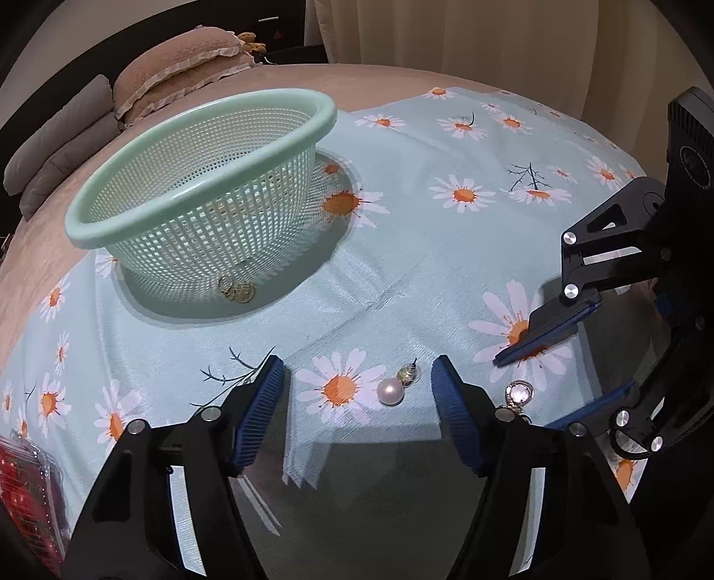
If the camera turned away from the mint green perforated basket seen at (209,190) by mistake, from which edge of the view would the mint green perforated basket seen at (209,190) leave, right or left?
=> left
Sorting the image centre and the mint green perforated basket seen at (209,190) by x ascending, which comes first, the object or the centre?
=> the object
